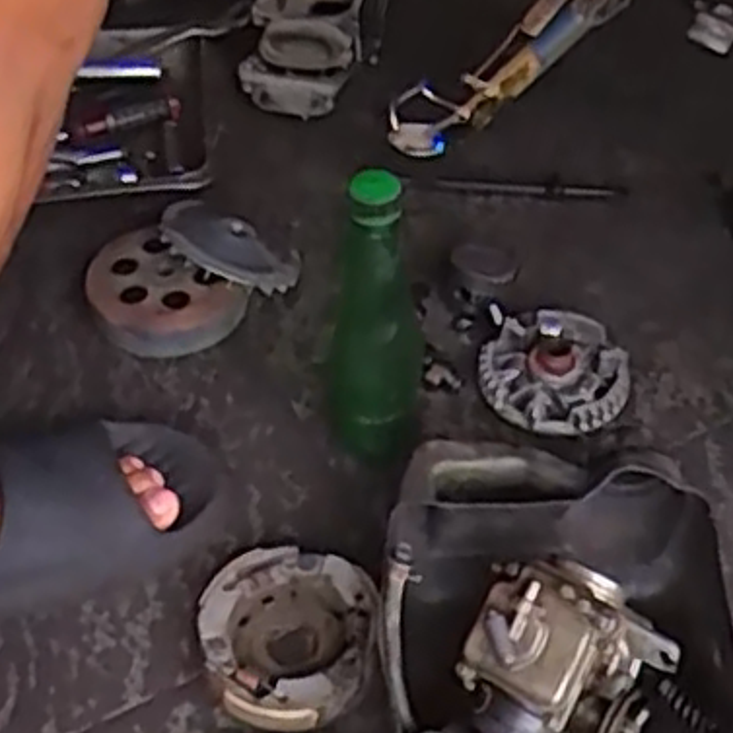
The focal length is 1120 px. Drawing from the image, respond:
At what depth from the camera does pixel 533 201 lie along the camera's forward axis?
3.139 ft

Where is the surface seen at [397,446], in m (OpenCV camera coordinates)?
(0.020, 0.051, 0.723)

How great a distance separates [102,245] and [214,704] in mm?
395

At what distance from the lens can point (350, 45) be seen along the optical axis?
1.01m

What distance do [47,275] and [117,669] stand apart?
1.162 ft

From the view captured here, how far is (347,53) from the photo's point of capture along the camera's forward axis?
3.315 feet

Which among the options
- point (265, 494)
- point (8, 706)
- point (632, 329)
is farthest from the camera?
point (632, 329)

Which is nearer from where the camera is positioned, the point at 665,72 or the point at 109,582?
the point at 109,582

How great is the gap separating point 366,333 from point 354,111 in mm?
455

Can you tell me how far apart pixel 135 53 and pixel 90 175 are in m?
0.19

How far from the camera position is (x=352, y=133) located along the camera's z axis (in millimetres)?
1083

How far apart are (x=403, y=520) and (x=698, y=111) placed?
53.5cm

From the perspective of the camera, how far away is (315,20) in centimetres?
102.0

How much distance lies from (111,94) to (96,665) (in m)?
0.57

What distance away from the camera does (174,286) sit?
84.3 cm

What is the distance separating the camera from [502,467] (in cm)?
66.0

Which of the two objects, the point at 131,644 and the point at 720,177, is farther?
the point at 720,177

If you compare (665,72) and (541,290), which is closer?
(541,290)

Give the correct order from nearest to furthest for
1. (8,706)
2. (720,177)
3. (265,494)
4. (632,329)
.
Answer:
(8,706) < (265,494) < (632,329) < (720,177)

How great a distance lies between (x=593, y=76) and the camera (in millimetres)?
1020

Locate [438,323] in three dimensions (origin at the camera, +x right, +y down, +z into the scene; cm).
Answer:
(5.4, -3.2, 85.1)

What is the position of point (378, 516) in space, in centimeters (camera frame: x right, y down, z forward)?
(0.7, 9.6, 72.7)

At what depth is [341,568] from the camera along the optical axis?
67.2 centimetres
